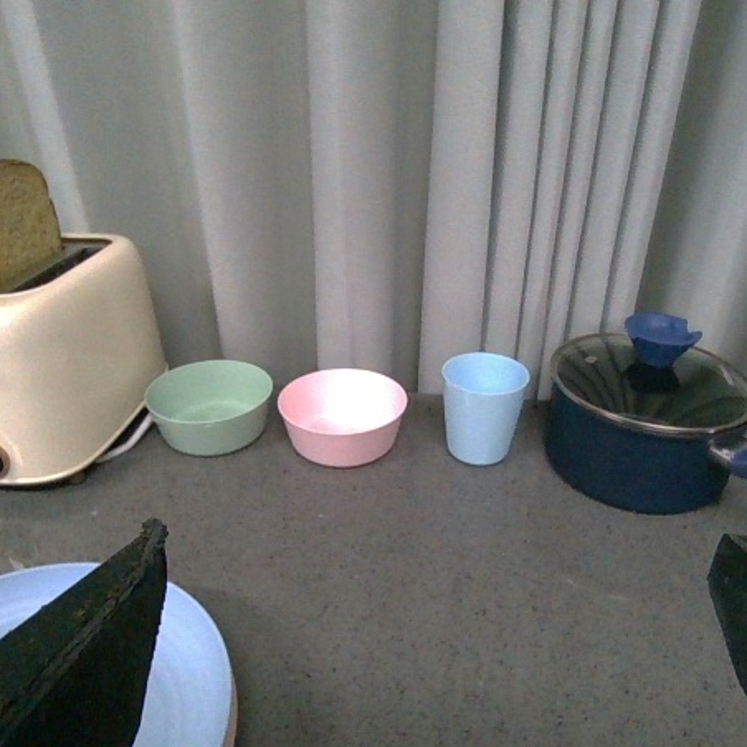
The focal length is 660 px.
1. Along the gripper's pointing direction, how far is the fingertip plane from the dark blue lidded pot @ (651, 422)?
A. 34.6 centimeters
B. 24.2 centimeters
A.
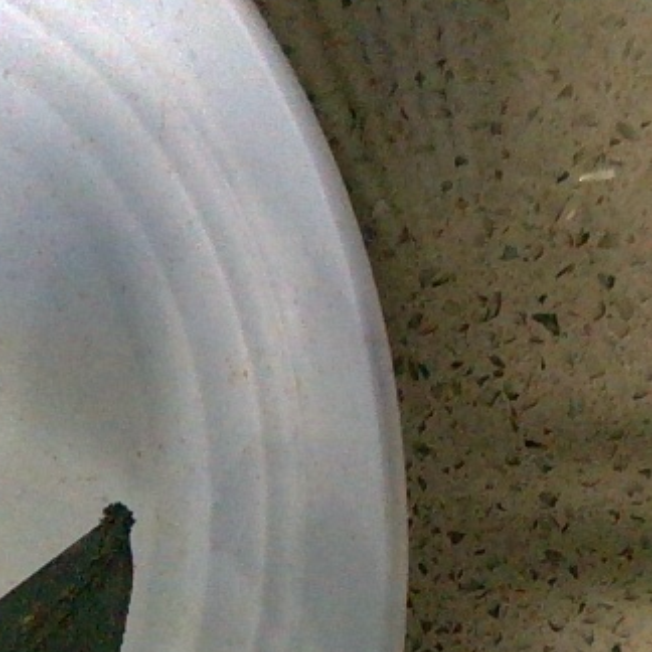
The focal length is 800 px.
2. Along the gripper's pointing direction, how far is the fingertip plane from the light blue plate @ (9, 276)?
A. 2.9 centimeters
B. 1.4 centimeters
A.
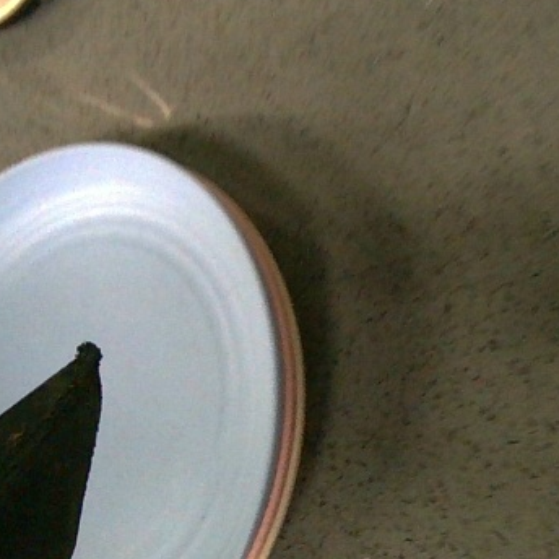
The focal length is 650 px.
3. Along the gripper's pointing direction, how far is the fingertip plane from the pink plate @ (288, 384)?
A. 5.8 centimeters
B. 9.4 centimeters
B.
